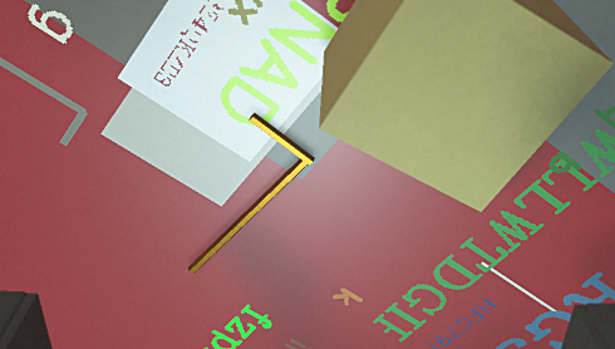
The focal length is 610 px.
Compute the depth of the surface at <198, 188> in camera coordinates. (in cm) 19.5 centimeters
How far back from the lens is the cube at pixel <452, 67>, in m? 0.122 meters
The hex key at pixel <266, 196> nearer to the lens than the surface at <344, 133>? No
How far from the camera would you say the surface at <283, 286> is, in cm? 21.7 centimeters
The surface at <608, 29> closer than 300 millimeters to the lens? Yes
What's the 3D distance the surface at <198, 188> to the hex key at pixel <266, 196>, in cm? 2.2 centimeters
